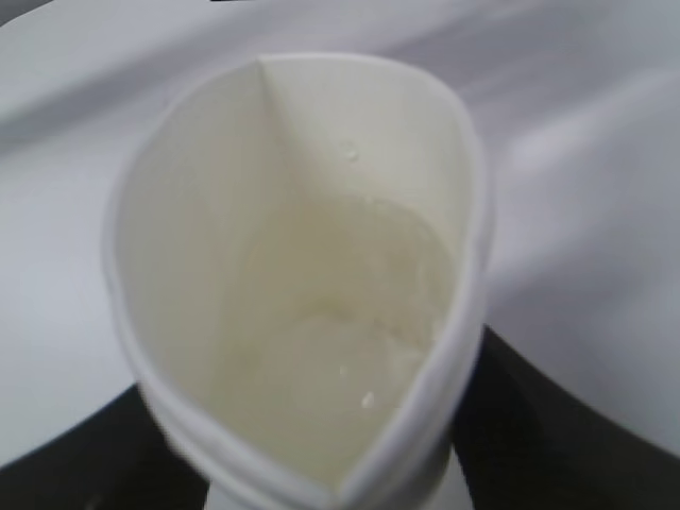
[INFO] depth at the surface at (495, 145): 244mm
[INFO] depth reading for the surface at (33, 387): 227mm
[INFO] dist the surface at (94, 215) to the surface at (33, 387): 106mm
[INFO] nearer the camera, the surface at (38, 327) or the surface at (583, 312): the surface at (583, 312)
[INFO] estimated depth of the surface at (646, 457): 66mm
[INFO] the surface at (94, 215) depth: 300mm
